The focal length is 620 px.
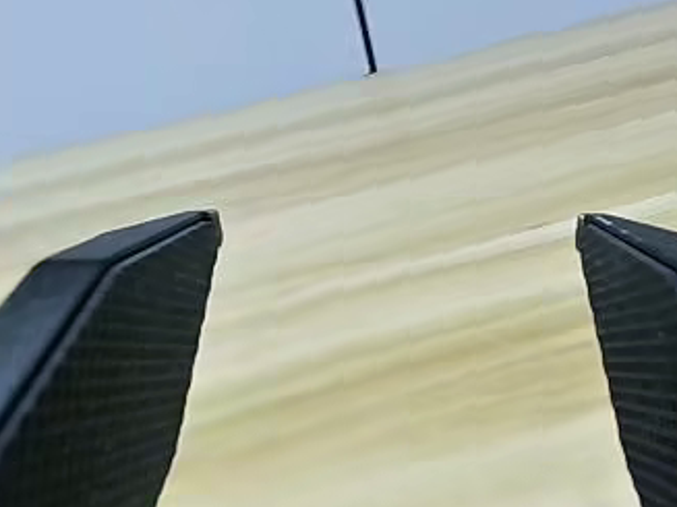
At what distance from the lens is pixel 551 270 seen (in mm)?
323

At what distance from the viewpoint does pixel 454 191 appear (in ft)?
1.456

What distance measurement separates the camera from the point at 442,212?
0.417 metres

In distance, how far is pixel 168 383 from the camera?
88 mm

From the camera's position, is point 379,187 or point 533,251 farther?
point 379,187

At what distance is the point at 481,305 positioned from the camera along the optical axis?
0.313m

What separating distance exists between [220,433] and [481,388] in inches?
4.37

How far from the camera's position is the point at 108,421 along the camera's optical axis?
7.2 centimetres

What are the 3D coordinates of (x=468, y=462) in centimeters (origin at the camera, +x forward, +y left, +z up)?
(22.9, -4.7, -7.5)

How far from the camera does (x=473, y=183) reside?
0.448 metres

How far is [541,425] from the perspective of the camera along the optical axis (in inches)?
9.25

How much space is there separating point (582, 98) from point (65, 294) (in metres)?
0.578

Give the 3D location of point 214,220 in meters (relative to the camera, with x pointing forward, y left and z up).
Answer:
(0.105, 0.020, 0.006)

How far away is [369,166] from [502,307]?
10.04 inches

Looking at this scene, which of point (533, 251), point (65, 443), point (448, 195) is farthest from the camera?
point (448, 195)

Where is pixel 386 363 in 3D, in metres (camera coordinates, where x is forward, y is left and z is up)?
(0.292, -0.022, -0.050)

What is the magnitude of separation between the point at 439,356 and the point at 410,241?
4.65 inches

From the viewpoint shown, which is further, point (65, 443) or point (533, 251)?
point (533, 251)

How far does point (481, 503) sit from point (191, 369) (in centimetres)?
15.0

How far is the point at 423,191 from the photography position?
458mm

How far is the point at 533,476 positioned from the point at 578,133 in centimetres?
34.7

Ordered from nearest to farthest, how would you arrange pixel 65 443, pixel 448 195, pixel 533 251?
pixel 65 443 → pixel 533 251 → pixel 448 195

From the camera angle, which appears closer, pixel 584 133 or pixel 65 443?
pixel 65 443
